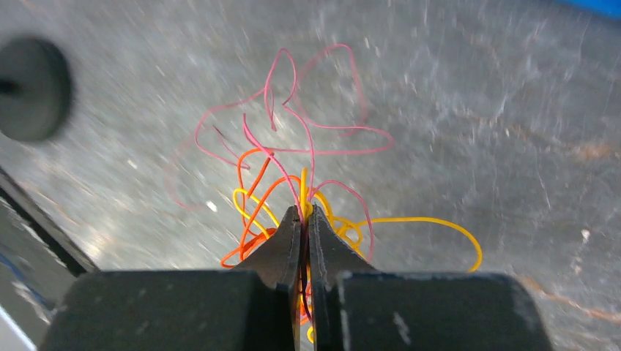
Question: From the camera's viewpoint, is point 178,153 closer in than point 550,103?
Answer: no

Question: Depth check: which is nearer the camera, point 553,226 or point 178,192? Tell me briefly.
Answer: Measured from the camera, the closer of point 553,226 and point 178,192 is point 553,226.

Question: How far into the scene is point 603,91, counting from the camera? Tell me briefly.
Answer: In camera coordinates, point 603,91 has a depth of 20.2cm.

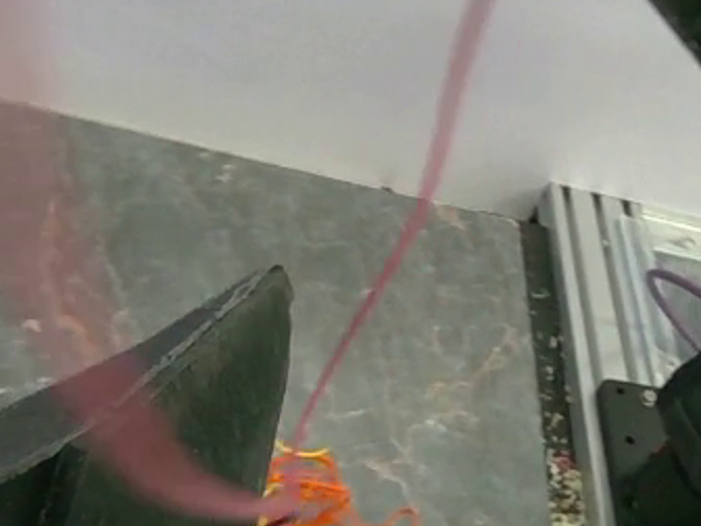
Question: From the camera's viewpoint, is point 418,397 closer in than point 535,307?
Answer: yes

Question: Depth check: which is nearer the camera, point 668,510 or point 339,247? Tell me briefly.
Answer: Measured from the camera, the closer of point 668,510 and point 339,247 is point 668,510.

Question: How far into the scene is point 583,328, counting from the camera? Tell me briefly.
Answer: In camera coordinates, point 583,328 has a depth of 67.4cm.

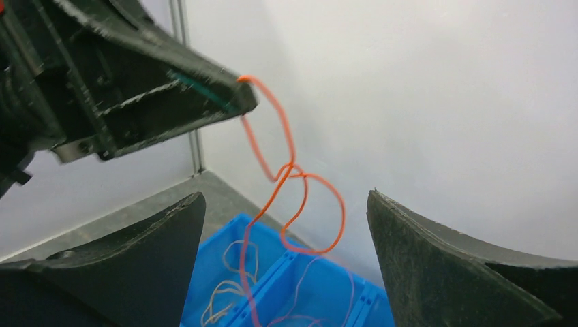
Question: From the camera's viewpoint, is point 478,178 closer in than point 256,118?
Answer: yes

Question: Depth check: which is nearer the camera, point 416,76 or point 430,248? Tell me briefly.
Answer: Measured from the camera, the closer of point 416,76 and point 430,248 is point 430,248.

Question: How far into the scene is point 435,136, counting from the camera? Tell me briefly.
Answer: In camera coordinates, point 435,136 has a depth of 42.1cm.

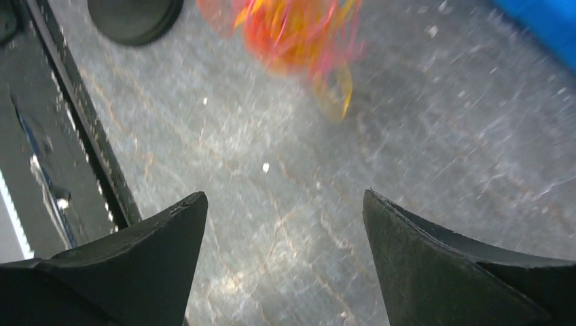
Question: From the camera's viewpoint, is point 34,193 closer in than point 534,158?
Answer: no

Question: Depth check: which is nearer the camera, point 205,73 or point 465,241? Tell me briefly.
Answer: Measured from the camera, the closer of point 205,73 and point 465,241 is point 465,241.

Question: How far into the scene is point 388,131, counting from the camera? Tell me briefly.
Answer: In camera coordinates, point 388,131 has a depth of 27.6cm.

